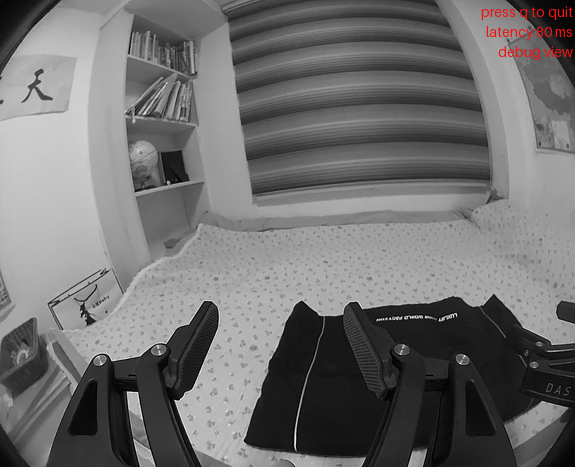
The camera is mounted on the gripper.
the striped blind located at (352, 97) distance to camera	0.92 metres
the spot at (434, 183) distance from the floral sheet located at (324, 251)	0.72 metres
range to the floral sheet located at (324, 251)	0.86 metres
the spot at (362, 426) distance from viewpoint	0.22 metres
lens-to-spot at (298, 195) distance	1.21 metres
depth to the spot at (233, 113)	1.22 metres
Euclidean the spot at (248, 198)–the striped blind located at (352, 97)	0.86 metres
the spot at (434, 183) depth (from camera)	0.92 metres
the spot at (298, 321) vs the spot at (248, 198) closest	the spot at (298, 321)
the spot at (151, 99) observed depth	0.97 metres
